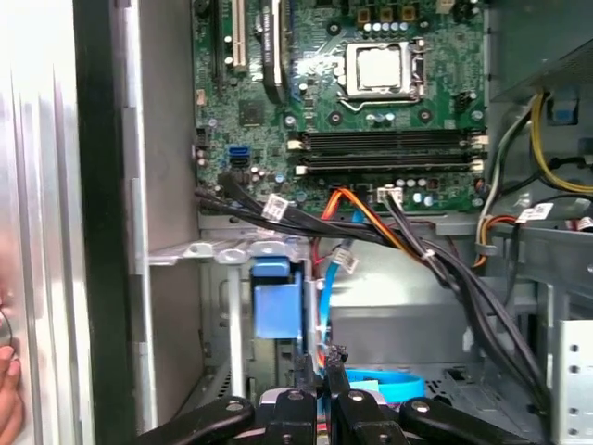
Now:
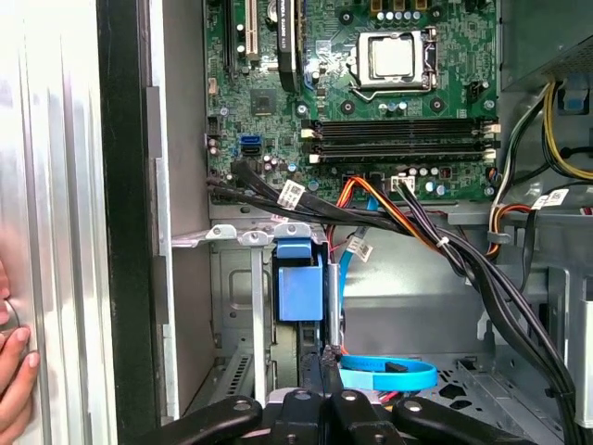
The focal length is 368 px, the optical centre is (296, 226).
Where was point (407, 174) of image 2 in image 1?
[394, 186]
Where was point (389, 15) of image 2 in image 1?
[376, 26]
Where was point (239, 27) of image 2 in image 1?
[227, 39]
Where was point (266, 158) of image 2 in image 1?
[254, 169]
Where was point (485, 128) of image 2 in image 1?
[472, 139]
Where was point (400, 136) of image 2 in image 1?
[388, 147]
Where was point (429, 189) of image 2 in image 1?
[417, 200]
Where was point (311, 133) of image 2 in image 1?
[298, 145]
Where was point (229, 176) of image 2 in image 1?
[217, 187]
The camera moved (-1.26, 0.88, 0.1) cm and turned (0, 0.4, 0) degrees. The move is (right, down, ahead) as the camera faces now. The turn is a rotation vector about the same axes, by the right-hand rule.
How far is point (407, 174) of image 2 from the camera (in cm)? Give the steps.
Match in image 1: (394, 186)
Lens distortion: small
Without the rotation = (394, 186) rotated by (0, -0.4, 0) degrees = (391, 186)
Shift in x = 391 - 407 = -16 px
Pixels from centre = 391 - 296 = 95 px
Depth = (focal length * move right - pixels from centre * move ahead) / shift = (368 * (-1.26) - 95 * 0.1) / (-16) = (-463.68 - 9.5) / (-16) = -473.18 / (-16) = 29.6 cm
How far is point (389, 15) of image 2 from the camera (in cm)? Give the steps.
Match in image 1: (376, 26)
Lens distortion: small
Without the rotation = (376, 26) rotated by (0, -0.4, 0) degrees = (373, 26)
Shift in x = 373 - 389 = -16 px
Pixels from centre = 373 - 296 = 77 px
Depth = (focal length * move right - pixels from centre * move ahead) / shift = (368 * (-1.26) - 77 * 0.1) / (-16) = (-463.68 - 7.7) / (-16) = -471.38 / (-16) = 29.5 cm
